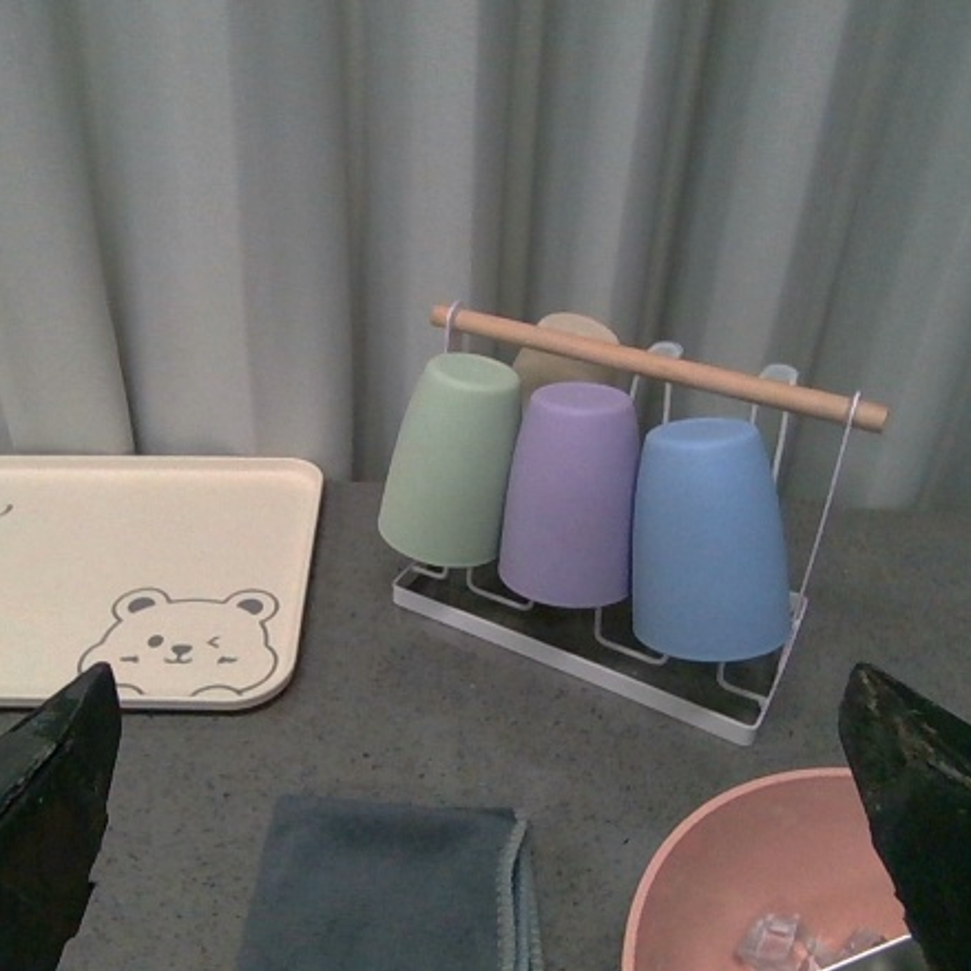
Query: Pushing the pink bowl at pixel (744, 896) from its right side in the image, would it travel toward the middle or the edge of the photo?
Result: the middle
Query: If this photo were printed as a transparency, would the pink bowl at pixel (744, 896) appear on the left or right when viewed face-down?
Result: left
